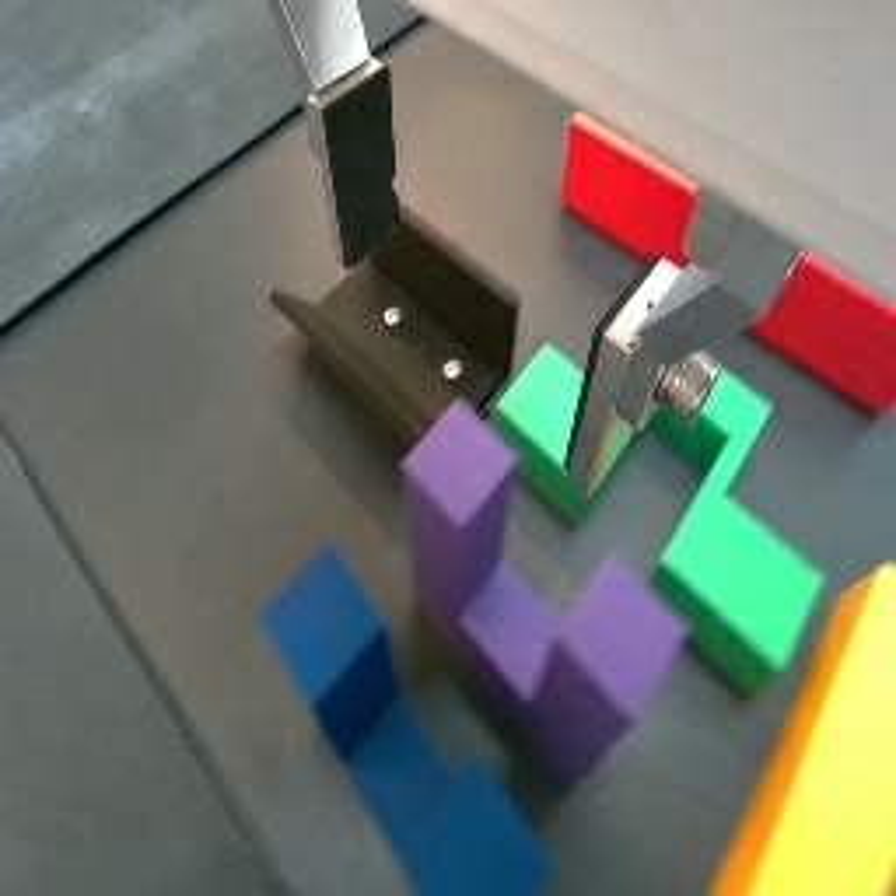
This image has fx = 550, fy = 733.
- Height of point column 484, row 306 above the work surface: 0.04m.
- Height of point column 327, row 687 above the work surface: 0.10m.
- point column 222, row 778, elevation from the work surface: 0.00m.
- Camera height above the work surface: 0.27m.
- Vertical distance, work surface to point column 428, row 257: 0.04m.
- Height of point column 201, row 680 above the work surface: 0.00m.
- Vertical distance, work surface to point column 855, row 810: 0.04m.
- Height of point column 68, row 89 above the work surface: 0.06m.
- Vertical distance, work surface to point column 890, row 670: 0.04m.
